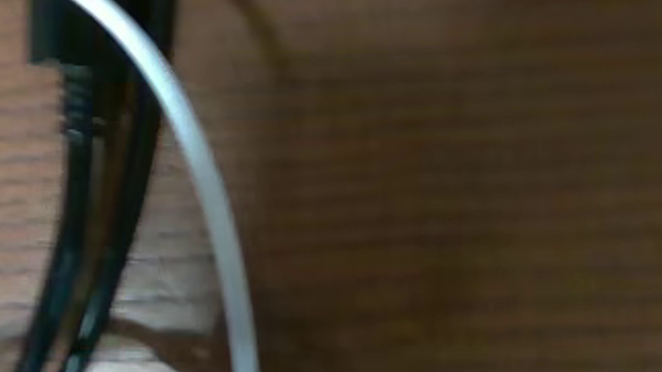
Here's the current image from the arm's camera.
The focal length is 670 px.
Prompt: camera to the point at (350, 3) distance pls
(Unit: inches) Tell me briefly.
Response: Somewhere near 4.3 inches.

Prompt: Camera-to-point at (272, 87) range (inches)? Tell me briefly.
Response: Looks like 4.3 inches.

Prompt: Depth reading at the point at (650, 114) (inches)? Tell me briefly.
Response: Somewhere near 4.3 inches.

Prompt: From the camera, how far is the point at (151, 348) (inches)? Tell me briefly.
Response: 4.3 inches.

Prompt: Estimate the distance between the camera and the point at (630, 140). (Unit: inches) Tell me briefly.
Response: It's about 4.3 inches away.

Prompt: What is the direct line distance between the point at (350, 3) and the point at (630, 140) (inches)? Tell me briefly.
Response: Just about 1.9 inches.

